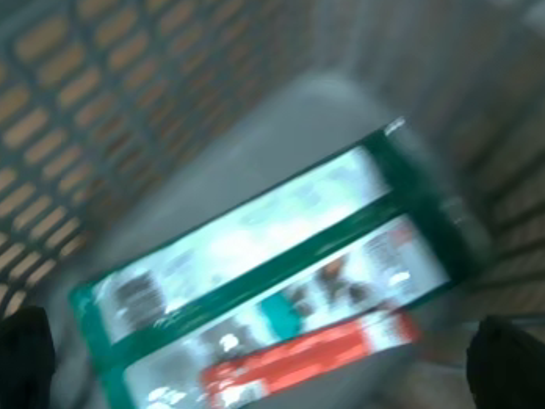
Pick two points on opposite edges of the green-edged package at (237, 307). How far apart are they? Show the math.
Actual size: about 30.4 cm
Edges: (101, 378), (442, 202)
Apparent size = sqrt((442 - 101)^2 + (378 - 202)^2) = 384 px
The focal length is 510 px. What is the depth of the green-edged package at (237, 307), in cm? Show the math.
Depth = focal length * actual size / apparent size = 510 * 30.4 / 384 = 40.4 cm
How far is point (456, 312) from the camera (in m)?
0.380
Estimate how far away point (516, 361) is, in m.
0.078
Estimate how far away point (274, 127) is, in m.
0.463
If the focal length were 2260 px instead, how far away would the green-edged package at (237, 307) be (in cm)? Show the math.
Depth = focal length * actual size / apparent size = 2260 * 30.4 / 384 = 178.9 cm
